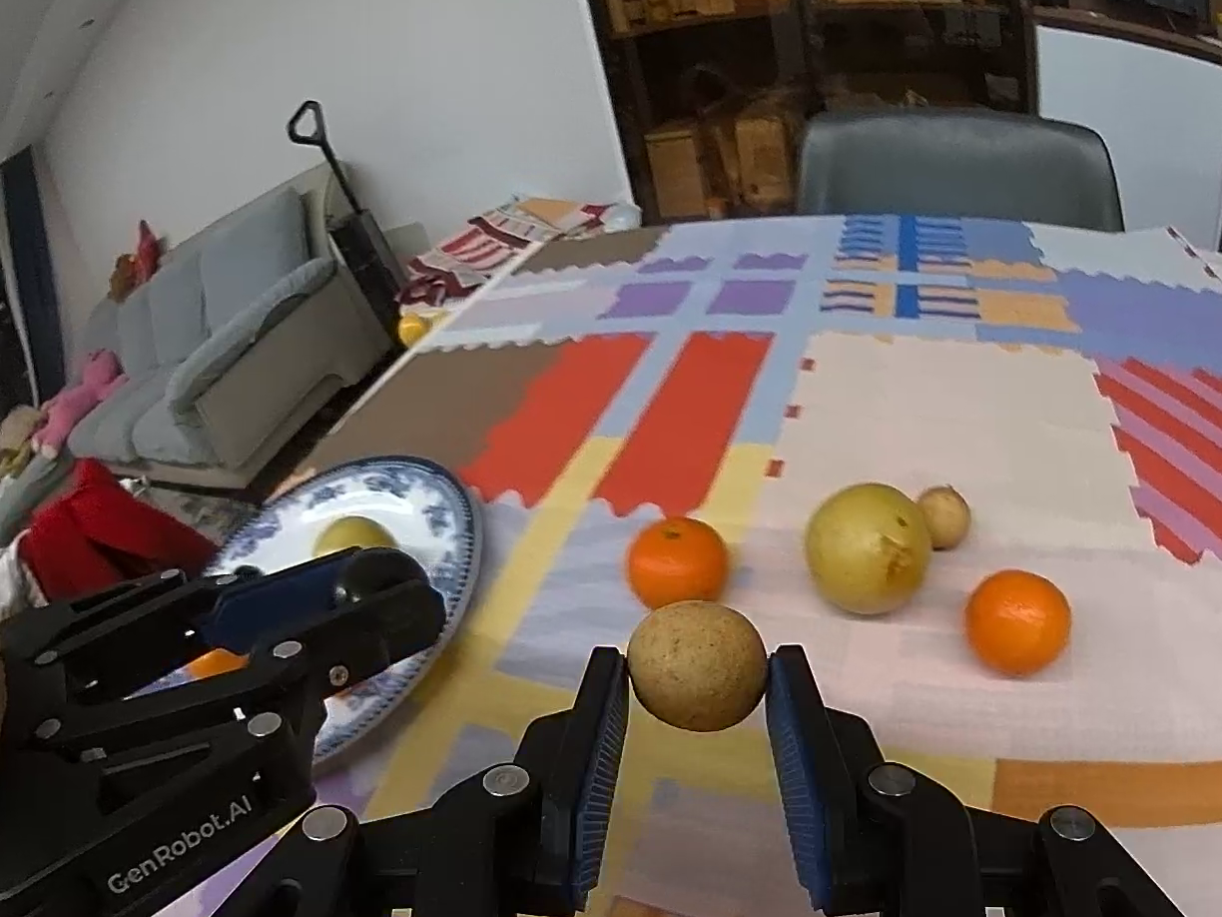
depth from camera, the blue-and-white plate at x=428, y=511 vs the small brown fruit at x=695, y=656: farther
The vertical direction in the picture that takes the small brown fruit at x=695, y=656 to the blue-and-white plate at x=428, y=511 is up.
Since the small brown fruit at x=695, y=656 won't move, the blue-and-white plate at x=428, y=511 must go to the right in the image to meet it.
